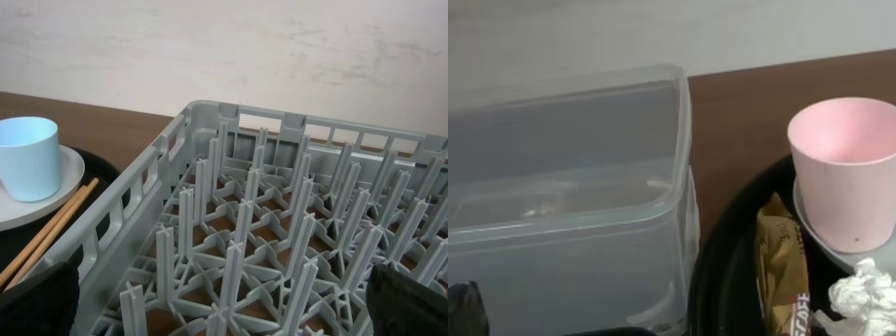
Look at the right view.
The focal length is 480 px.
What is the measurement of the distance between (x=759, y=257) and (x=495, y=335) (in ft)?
0.542

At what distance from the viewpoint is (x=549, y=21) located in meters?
0.587

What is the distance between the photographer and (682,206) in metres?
0.251

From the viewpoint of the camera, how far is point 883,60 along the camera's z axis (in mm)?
570

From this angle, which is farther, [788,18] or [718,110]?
[788,18]

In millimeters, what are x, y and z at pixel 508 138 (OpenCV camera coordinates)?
(-140, -27, 426)

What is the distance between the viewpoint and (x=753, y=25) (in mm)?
583

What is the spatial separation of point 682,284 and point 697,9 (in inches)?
15.61

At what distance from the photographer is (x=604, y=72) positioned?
62.2 centimetres

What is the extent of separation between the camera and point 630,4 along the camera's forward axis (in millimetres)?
574

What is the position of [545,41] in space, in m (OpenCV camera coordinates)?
(-0.157, -0.158, 0.602)

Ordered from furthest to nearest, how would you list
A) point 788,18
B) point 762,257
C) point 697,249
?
point 788,18
point 697,249
point 762,257

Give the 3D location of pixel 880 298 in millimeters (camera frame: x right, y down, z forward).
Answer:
(108, 68, 239)

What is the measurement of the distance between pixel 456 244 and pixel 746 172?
25.4 cm

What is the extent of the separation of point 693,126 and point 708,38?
14.7 centimetres

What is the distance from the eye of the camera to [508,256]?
0.246 metres

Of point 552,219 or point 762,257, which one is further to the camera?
point 762,257

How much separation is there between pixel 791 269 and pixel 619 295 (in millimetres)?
100

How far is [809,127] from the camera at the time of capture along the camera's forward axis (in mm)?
309

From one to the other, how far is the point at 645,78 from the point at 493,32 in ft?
0.987

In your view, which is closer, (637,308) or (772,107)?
(637,308)

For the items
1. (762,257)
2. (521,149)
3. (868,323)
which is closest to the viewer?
(868,323)

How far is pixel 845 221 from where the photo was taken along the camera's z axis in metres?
0.289
